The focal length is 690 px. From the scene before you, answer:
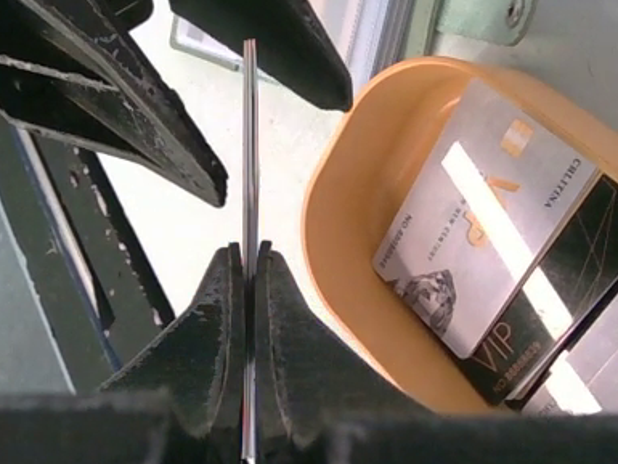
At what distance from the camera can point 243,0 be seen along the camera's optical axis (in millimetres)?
177

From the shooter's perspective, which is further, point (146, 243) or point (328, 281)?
point (146, 243)

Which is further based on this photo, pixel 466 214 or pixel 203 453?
pixel 466 214

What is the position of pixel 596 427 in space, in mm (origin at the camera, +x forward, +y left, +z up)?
(34, -14, -9)

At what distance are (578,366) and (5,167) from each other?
17.88 inches

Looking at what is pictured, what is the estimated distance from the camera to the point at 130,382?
80mm

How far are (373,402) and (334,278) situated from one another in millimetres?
186

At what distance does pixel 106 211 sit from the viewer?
43.7 cm

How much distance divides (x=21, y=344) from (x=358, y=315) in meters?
0.375

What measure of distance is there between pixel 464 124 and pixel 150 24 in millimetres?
217

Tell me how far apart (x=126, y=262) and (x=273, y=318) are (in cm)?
33.7

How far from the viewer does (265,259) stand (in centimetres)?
13.8

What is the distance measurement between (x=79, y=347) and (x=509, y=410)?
317mm

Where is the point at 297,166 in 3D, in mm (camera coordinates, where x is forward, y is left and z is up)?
(318, 6, 30)

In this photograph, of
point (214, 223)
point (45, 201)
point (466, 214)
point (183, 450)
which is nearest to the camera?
point (183, 450)

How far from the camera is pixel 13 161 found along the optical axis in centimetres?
51.5

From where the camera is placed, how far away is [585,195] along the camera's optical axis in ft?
0.708

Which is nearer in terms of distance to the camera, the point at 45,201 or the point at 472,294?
the point at 472,294

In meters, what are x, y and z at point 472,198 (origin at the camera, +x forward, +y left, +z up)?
(0.243, -0.056, 0.012)

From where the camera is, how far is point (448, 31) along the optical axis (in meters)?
0.256

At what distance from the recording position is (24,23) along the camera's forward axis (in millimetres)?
177

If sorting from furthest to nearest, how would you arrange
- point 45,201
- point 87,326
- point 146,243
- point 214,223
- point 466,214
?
point 45,201 → point 87,326 → point 146,243 → point 214,223 → point 466,214

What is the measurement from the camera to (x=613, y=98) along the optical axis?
22.1 centimetres
